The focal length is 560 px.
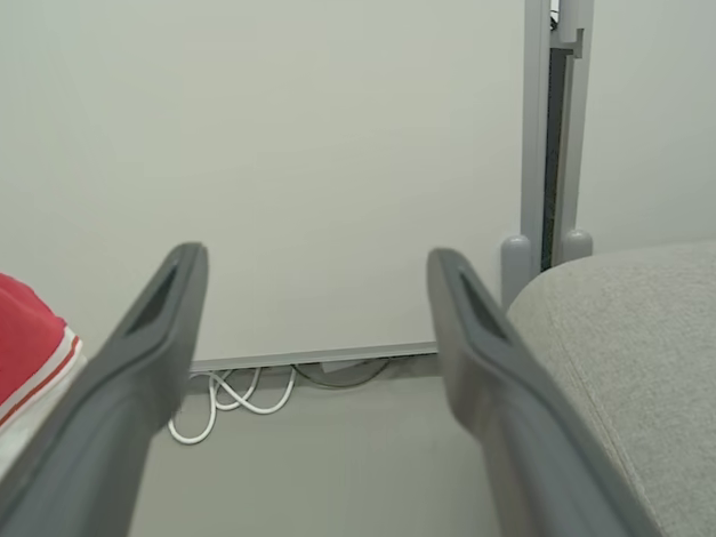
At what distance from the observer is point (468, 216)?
0.76m

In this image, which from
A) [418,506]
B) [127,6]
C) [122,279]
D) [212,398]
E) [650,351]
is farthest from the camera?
[212,398]

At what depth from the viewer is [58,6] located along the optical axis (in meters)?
0.61

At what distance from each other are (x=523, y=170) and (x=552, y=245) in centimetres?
12.4

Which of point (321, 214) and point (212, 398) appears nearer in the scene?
point (321, 214)

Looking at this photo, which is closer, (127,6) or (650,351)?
(650,351)

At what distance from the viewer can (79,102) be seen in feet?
2.19

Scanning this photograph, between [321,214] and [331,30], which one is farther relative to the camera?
[321,214]

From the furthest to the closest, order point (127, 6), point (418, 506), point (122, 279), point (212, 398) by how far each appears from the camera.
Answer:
point (212, 398)
point (122, 279)
point (418, 506)
point (127, 6)

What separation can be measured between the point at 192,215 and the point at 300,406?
337 millimetres

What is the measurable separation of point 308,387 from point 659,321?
0.61 meters

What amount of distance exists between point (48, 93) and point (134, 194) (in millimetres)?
162

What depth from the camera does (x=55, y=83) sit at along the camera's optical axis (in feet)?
2.15

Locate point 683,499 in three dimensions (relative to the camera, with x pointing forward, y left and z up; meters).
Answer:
(0.280, -0.155, -0.110)

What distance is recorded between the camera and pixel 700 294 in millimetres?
406

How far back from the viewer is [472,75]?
667 millimetres

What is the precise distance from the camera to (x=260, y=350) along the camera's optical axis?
33.47 inches

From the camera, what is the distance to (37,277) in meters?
0.78

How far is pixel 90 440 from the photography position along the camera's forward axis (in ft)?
0.22

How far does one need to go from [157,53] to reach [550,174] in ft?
1.71

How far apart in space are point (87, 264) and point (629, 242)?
75.4 cm

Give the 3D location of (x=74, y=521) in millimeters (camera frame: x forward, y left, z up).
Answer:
(61, 31, -28)

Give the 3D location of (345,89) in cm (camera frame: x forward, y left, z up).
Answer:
(67.0, 1.7, 21.7)
